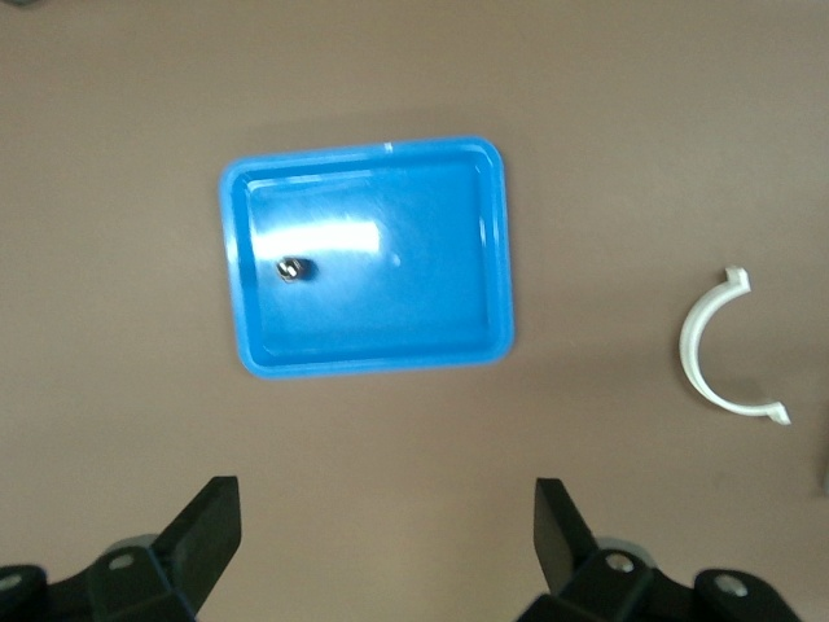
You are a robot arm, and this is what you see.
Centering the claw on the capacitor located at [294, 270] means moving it 131 mm left and 79 mm up.
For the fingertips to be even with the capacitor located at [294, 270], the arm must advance 415 mm.
